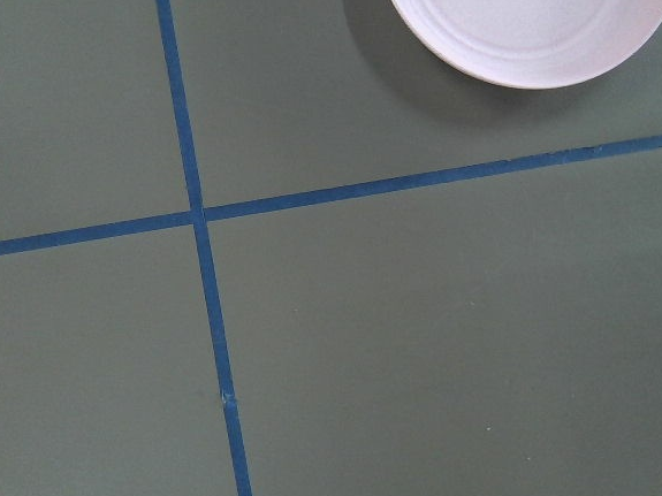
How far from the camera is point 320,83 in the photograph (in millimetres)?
395

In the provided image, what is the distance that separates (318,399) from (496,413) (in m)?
0.134

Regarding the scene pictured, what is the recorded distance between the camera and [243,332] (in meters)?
0.391

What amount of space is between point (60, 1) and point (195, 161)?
0.494 feet

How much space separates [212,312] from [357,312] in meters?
0.106

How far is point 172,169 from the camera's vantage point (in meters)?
0.390

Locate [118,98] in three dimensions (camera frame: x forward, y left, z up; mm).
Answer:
(389, 154, 108)

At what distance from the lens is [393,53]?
39.7 cm

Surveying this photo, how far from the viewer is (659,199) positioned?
0.405m

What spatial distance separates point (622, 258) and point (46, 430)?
0.443 metres

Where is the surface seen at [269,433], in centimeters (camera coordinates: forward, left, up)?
(39.1, 4.4, -13.5)

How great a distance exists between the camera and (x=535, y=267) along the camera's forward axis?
401 millimetres

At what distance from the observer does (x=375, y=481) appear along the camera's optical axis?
39.4 cm

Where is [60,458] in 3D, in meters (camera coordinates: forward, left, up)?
(0.385, 0.194, -0.151)

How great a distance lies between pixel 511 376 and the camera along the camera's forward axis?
399 millimetres

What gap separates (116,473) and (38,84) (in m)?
0.286

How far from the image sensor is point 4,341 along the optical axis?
1.258ft

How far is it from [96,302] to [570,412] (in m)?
0.360
